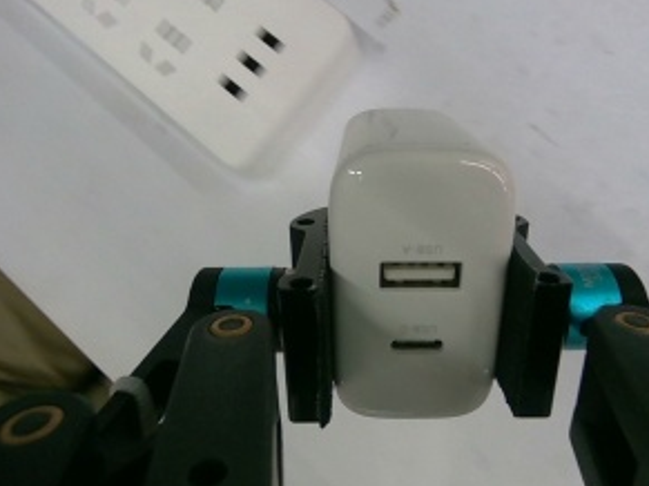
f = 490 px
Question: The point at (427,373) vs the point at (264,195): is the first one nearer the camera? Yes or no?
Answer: yes

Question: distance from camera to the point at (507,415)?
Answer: ~0.221 m

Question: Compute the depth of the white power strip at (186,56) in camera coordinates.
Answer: ~0.236 m

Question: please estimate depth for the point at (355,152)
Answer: ~0.084 m

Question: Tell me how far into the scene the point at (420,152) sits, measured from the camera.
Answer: ~0.082 m

